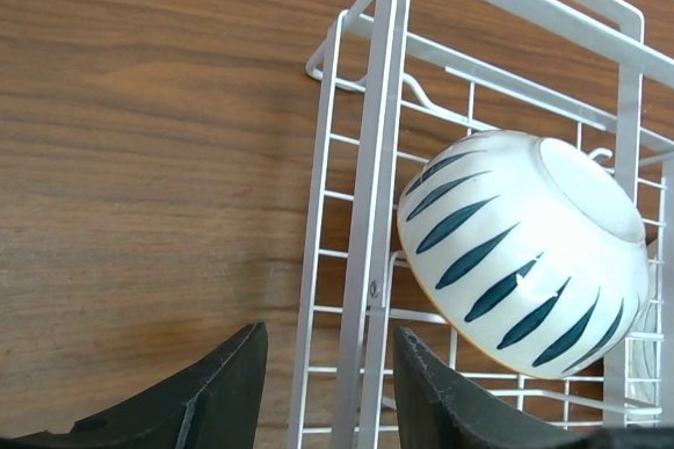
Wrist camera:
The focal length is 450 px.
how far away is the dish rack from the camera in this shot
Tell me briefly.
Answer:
Somewhere near 14.3 cm.
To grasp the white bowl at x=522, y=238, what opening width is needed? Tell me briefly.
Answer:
Roughly 9.6 cm.
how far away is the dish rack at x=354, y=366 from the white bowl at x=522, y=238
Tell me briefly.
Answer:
Best guess: 7.0 cm.
